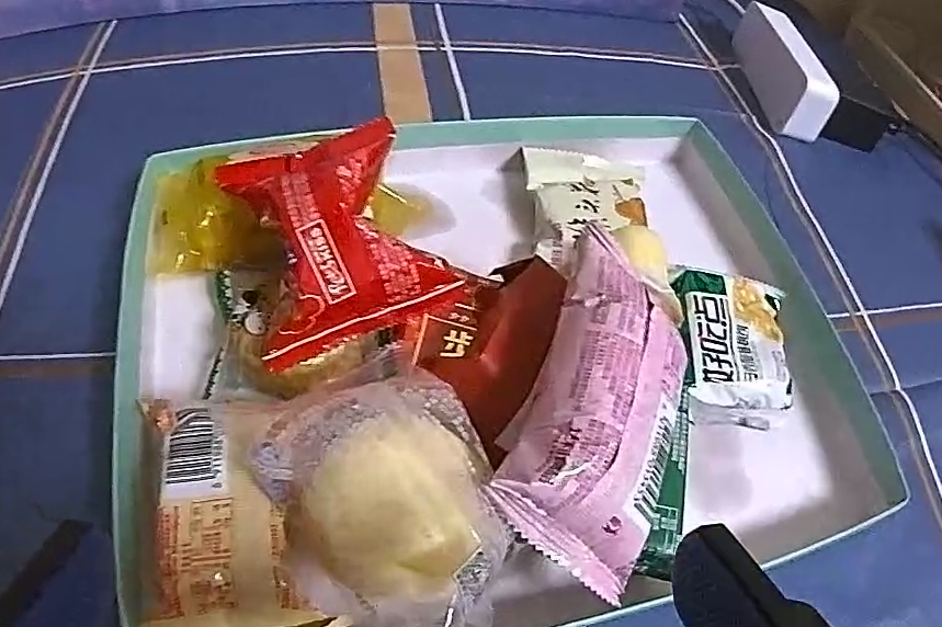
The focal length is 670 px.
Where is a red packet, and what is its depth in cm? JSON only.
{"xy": [343, 257], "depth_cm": 22.2}
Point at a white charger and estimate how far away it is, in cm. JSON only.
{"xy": [787, 81], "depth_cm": 36.5}
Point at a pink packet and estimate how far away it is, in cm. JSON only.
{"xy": [596, 388], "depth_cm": 18.4}
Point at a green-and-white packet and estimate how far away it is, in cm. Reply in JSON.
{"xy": [738, 350], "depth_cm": 24.5}
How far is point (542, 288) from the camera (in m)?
0.243
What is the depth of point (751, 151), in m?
0.367
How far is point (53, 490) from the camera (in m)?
0.232
